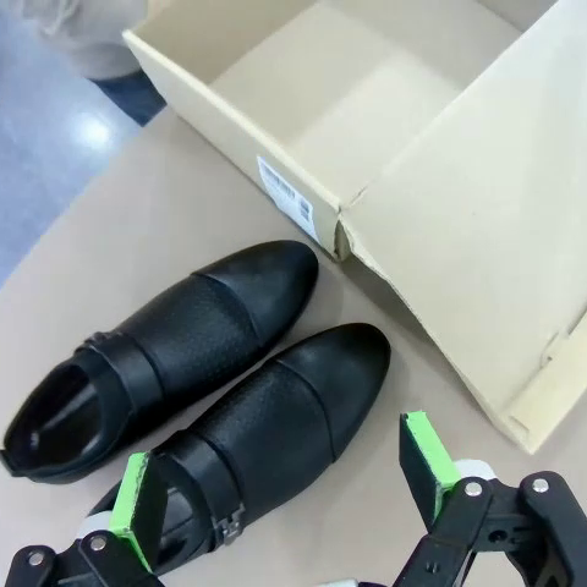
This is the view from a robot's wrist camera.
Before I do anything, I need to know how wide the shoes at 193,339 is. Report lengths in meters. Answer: Approximately 0.074 m
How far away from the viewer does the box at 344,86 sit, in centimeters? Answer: Approximately 35.1 cm
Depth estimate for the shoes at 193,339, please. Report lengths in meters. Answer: Approximately 0.294 m
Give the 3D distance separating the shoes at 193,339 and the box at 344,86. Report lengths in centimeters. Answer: Approximately 25.7 cm
